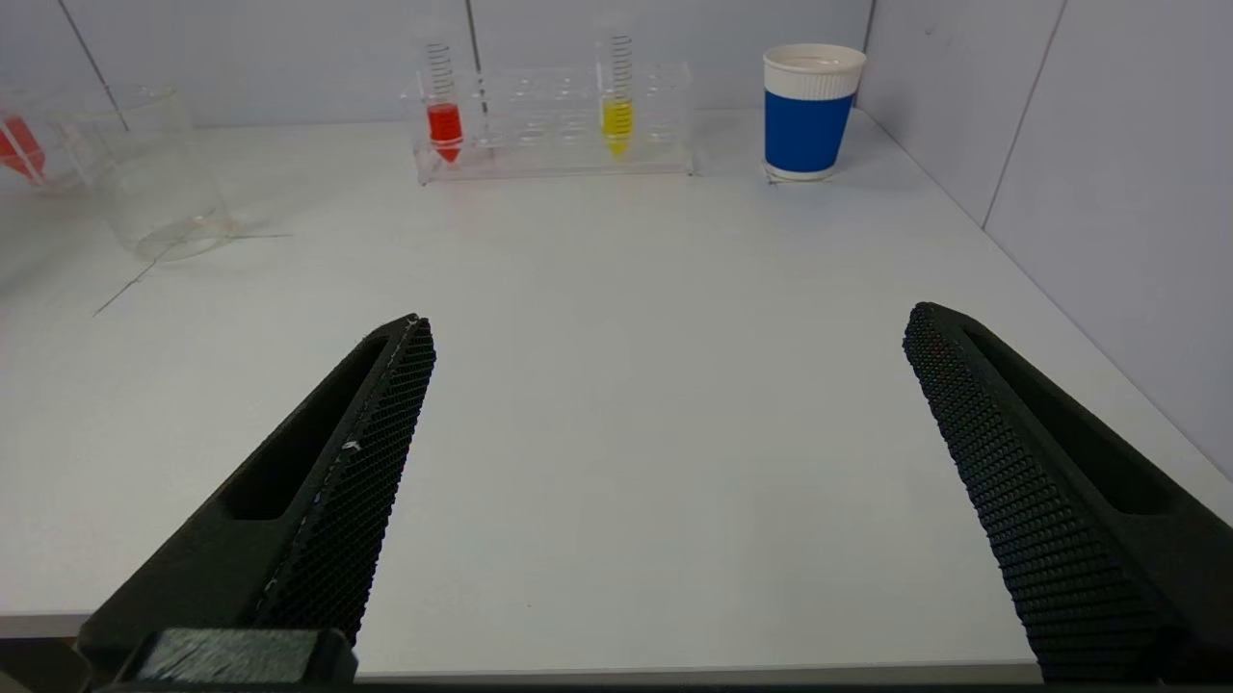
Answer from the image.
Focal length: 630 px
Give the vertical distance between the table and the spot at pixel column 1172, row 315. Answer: About 39 millimetres
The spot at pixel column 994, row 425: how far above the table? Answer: About 147 millimetres
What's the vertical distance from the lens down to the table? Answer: About 215 millimetres
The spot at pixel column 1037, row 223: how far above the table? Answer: About 30 millimetres
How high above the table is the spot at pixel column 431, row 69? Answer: About 90 millimetres
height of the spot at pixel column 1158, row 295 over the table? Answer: About 42 millimetres
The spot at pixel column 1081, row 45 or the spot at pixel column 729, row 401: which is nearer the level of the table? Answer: The spot at pixel column 729, row 401
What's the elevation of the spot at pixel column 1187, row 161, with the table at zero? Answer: About 99 millimetres
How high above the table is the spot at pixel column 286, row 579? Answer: About 153 millimetres
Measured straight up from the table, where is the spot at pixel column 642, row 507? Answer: About 0 millimetres
